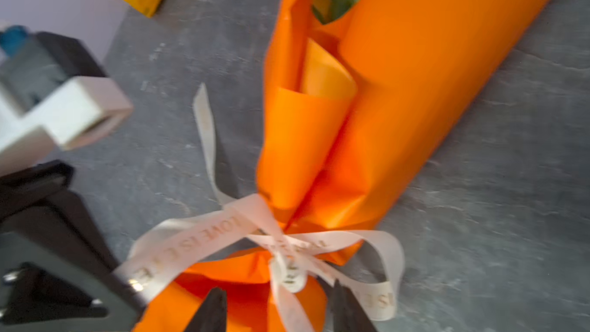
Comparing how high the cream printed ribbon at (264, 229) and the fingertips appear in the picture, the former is higher.
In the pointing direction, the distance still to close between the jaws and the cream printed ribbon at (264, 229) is 9.8 centimeters.
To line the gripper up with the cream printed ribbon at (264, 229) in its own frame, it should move 0.9 centimeters to the left and 6.2 centimeters down.
